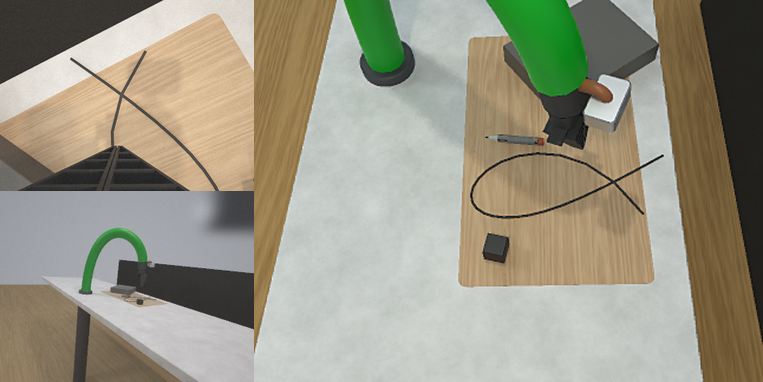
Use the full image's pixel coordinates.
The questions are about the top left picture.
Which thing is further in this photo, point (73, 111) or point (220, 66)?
point (73, 111)

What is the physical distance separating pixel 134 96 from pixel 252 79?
142 mm

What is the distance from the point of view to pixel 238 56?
0.211 meters

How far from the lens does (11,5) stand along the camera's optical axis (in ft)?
1.788

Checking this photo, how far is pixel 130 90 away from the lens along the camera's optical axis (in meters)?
0.228

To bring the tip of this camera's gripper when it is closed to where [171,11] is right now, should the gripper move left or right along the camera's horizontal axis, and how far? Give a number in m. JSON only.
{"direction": "right", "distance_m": 0.066}

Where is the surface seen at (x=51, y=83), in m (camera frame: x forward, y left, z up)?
(0.246, 0.107, 0.017)

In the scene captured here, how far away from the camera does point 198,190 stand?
206 mm

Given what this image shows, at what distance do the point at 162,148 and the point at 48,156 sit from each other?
0.506 ft

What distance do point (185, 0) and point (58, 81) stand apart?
201 mm

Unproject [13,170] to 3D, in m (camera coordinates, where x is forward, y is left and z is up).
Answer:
(0.201, 0.132, -0.086)

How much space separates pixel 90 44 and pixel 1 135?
18.3 cm

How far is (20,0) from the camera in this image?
54.2 centimetres

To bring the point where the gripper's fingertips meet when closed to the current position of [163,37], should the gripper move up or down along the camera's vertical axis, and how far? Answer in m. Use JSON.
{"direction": "up", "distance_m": 0.124}

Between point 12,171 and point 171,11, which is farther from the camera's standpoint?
point 171,11

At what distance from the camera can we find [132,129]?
0.732 feet

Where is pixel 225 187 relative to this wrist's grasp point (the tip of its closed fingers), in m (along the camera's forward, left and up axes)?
(0.062, -0.122, -0.057)

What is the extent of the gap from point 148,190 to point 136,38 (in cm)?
20.1

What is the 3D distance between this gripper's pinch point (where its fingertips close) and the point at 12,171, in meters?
0.145

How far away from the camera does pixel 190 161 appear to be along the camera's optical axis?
0.209 meters

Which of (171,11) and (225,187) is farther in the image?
(171,11)

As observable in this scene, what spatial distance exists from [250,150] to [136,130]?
134 millimetres

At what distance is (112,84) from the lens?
23.2 centimetres

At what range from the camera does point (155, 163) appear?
21.5 centimetres

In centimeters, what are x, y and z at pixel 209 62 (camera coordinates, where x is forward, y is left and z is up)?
(21.5, -10.2, 4.0)
